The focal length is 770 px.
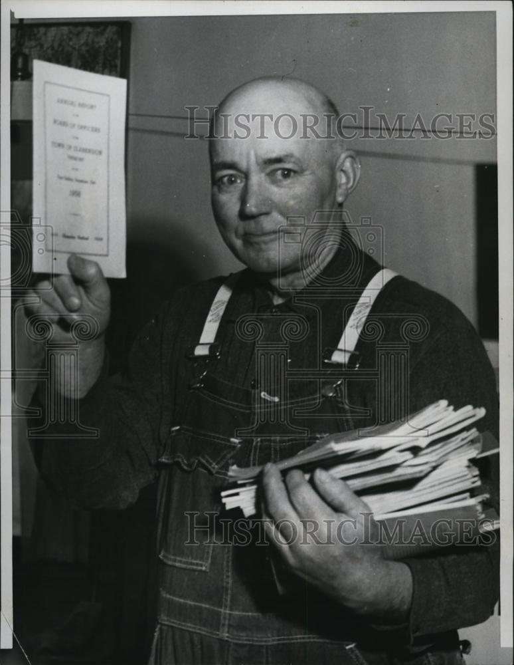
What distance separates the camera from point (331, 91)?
1.17 metres

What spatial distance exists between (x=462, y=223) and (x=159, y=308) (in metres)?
0.48

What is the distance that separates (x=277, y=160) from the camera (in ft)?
3.82

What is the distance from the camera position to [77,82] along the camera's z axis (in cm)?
122

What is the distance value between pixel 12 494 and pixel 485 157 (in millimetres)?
923

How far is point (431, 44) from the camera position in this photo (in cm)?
117

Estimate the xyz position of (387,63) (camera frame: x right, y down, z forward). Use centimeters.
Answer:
(20, -41, 117)

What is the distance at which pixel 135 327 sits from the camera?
121cm

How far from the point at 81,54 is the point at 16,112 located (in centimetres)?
14

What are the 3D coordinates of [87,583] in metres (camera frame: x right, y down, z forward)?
(-0.27, 0.40, 1.22)

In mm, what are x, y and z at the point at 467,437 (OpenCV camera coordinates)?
(308, 153, 1129)

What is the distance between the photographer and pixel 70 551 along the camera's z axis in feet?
4.05

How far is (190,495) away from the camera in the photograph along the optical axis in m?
1.17

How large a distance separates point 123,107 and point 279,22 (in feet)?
0.90

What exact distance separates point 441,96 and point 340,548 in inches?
27.2

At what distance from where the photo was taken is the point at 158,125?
120 cm

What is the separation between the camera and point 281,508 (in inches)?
43.6

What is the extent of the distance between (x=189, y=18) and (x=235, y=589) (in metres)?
0.88
